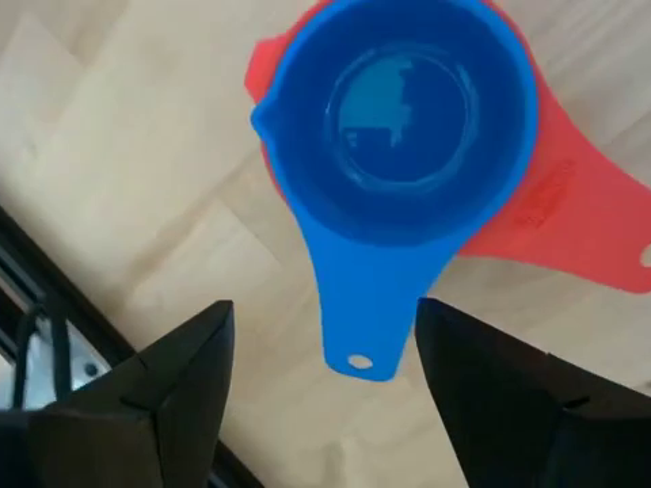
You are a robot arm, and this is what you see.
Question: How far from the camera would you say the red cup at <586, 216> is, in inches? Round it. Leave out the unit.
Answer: 5

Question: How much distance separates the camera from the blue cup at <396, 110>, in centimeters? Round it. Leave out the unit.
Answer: 16

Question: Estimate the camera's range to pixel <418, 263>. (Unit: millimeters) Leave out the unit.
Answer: 146

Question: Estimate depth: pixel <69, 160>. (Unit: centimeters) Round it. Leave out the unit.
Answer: 23

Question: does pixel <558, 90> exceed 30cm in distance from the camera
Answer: no

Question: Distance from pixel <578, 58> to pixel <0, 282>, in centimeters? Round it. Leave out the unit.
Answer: 31

